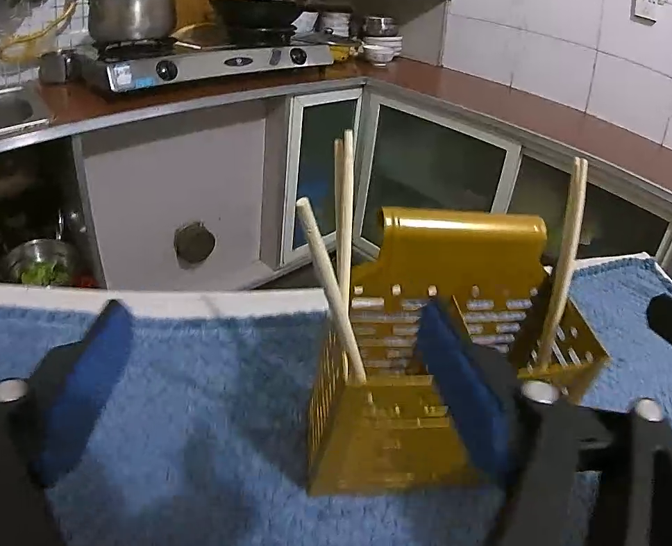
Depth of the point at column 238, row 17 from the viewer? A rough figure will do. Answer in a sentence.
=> Along the camera's viewing axis, the point at column 238, row 17 is 43 inches out.
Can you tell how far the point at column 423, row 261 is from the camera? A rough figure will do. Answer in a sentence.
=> Along the camera's viewing axis, the point at column 423, row 261 is 9 inches out.
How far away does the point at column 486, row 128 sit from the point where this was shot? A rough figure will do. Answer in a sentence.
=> The point at column 486, row 128 appears at a camera distance of 42 inches.
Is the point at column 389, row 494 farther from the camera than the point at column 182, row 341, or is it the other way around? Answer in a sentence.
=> Comparing the point at column 389, row 494 with the point at column 182, row 341, the object at greater depth is the point at column 182, row 341.
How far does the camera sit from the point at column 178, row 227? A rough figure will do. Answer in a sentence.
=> The point at column 178, row 227 is at a depth of 44 inches.
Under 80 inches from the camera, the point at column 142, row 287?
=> yes
